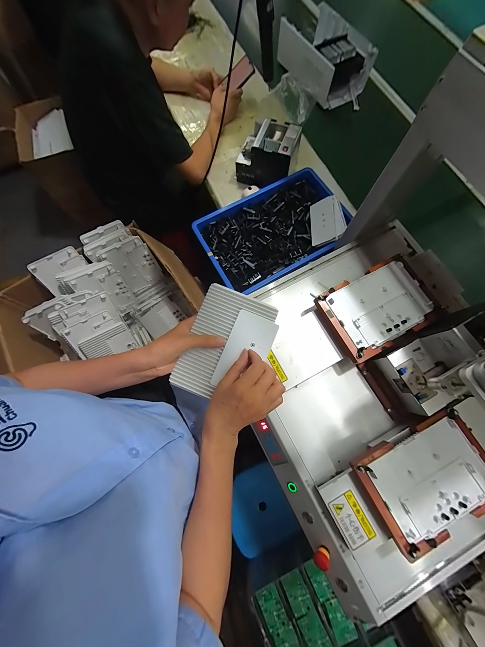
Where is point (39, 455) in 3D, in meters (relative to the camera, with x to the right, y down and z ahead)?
(-0.161, 0.105, 0.182)

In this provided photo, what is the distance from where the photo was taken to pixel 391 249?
0.580 metres

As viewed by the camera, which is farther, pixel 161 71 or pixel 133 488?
pixel 161 71

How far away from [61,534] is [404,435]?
1.663 ft

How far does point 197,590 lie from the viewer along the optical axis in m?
0.282

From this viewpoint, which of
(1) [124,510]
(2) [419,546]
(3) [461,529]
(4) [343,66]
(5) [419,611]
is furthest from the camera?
(4) [343,66]

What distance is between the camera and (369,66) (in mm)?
862

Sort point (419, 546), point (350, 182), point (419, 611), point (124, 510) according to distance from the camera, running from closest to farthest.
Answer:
point (124, 510) → point (419, 546) → point (419, 611) → point (350, 182)

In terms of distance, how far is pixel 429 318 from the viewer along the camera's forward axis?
0.466 m

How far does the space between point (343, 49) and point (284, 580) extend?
1773 mm

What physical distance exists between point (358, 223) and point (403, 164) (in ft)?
0.484

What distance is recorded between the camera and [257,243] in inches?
28.12

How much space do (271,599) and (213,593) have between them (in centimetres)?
57.7

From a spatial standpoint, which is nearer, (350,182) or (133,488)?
(133,488)

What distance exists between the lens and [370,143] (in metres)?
1.030

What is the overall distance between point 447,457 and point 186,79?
59.35 inches

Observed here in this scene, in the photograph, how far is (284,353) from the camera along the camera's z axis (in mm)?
489

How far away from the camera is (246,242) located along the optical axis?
2.348 feet

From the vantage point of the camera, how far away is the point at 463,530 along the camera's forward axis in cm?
43.2

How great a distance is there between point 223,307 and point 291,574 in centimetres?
80.9

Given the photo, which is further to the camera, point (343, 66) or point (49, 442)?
point (343, 66)

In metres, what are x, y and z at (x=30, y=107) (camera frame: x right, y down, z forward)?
(-1.066, -1.088, 1.152)

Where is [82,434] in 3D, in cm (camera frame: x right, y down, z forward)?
(-14.5, 10.1, 20.7)
